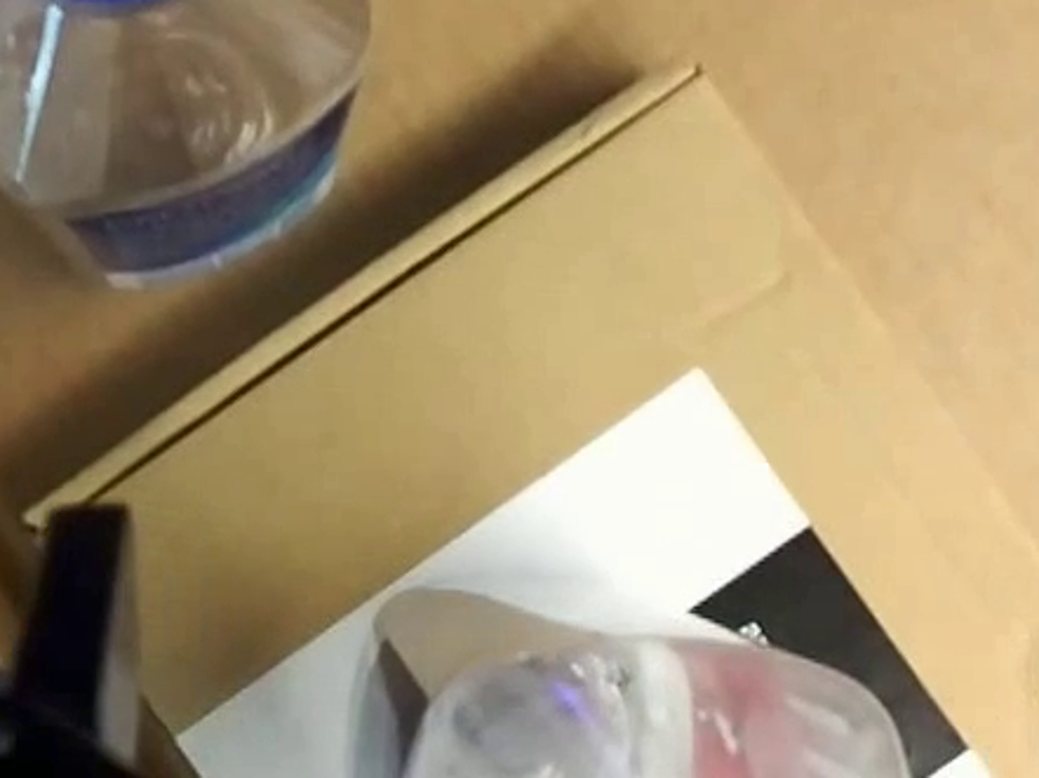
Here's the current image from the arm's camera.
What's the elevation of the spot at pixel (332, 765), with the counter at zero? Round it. 1 inch
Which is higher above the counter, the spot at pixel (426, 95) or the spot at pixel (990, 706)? The spot at pixel (990, 706)
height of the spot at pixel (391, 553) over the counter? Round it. 1 inch
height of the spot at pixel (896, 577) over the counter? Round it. 1 inch
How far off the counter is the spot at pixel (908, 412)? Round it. 1 inch
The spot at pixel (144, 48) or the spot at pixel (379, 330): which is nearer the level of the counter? The spot at pixel (379, 330)
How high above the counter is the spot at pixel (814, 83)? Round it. 0 inches
